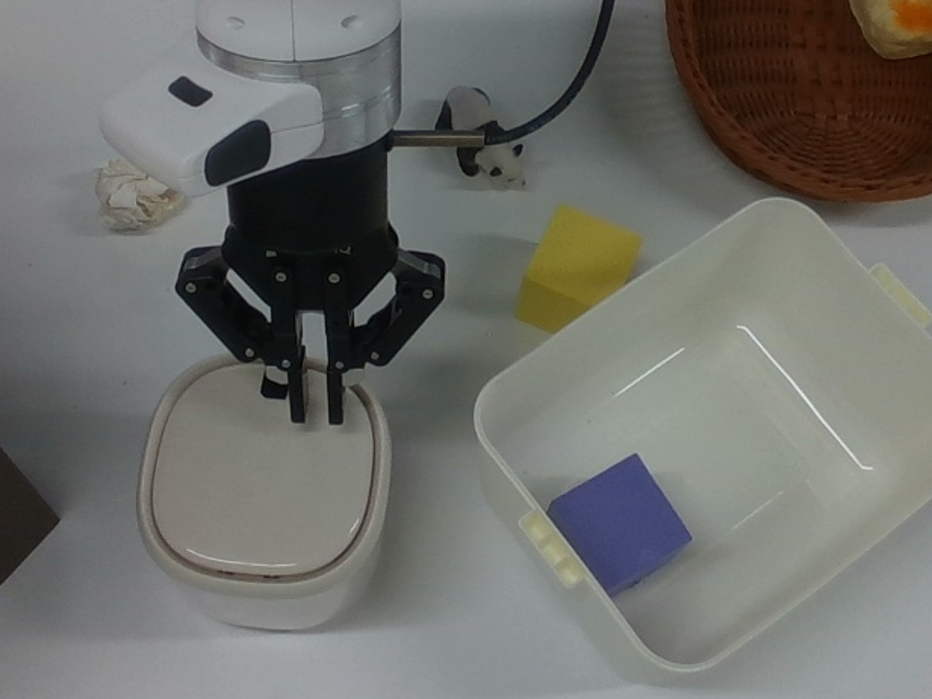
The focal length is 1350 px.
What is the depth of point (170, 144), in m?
0.533
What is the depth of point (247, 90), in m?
0.544
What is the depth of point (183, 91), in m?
0.552
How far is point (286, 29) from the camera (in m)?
0.535
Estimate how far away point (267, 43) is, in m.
0.537
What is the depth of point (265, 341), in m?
0.677
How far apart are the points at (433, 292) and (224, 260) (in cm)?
10.1
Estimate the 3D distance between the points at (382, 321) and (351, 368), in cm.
2.8
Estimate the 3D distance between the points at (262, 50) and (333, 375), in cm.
20.3
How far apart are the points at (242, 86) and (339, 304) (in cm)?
14.2
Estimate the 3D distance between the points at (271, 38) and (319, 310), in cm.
16.6
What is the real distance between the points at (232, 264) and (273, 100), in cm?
12.6
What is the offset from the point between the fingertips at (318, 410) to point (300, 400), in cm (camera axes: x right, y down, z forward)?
-0.8, -0.7, -1.7
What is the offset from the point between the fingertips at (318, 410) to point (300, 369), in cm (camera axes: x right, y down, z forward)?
-0.8, -2.3, -2.2
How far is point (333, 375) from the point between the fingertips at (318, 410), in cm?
3.8
